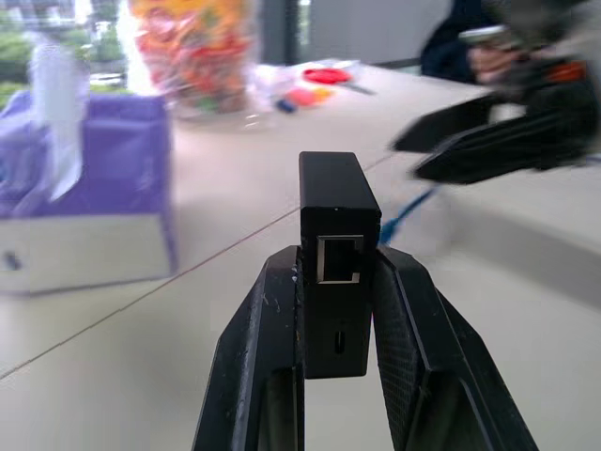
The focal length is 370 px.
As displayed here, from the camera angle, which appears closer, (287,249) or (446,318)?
(446,318)

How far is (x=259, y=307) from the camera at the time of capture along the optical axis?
0.068 metres

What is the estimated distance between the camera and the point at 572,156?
16.7 cm

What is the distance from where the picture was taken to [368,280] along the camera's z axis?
0.091 meters

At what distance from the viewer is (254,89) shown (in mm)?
434

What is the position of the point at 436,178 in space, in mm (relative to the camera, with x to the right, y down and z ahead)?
(66, -24, 178)

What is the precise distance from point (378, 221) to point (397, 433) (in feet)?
0.145

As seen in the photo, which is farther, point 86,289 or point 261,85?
point 261,85

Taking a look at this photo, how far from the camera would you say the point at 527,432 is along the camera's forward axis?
0.054 m

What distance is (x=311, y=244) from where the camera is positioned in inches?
3.50

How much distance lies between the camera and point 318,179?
0.332 feet

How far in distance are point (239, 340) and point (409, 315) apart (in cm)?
3.1

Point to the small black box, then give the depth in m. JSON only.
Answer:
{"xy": [335, 216], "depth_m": 0.086}

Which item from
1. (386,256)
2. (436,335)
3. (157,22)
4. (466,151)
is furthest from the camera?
(157,22)

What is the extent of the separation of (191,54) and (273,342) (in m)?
0.362

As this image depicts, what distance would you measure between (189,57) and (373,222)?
0.338 meters

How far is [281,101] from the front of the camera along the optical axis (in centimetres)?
44.8

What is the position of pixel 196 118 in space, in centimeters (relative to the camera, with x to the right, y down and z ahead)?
(-10.8, -11.5, 38.6)
